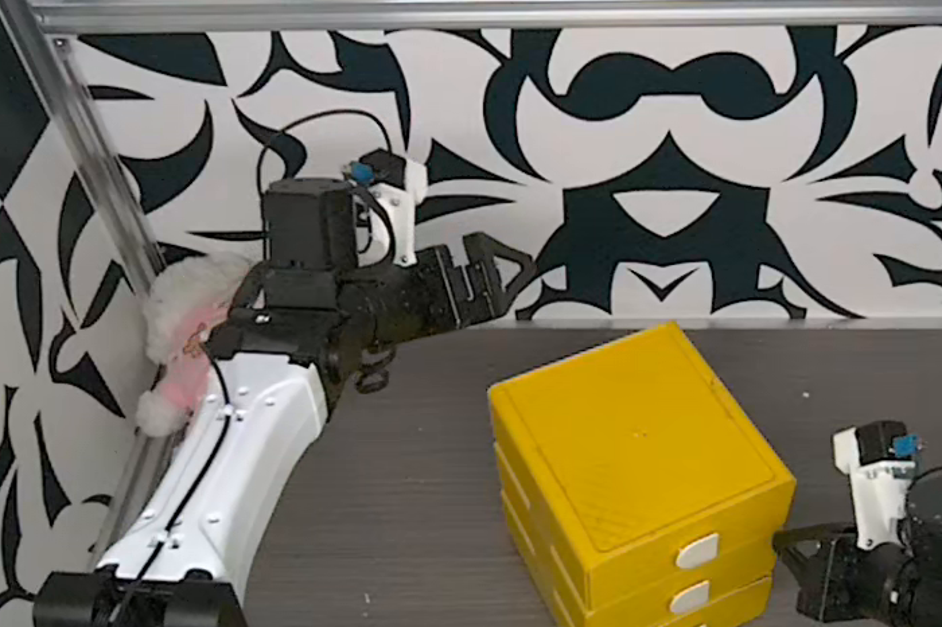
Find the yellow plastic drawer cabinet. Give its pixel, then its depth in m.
(645, 511), 0.801 m
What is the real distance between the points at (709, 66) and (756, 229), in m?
0.22
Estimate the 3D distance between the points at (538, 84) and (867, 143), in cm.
35.4
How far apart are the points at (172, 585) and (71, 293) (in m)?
0.69
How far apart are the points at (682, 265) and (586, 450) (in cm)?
43.8
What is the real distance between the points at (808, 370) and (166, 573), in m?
0.89
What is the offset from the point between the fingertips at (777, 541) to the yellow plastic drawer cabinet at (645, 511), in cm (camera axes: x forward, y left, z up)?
-2.8, 10.8, 2.6
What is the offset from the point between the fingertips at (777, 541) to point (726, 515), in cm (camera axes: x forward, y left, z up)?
-3.0, 4.5, 2.3
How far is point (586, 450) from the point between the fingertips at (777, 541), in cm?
17.3
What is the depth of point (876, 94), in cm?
104.8
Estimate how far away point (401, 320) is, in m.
0.77
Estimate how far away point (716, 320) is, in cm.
127.6
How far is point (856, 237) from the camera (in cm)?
117.6
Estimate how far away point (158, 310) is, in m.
1.11
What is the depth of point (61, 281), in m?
1.04
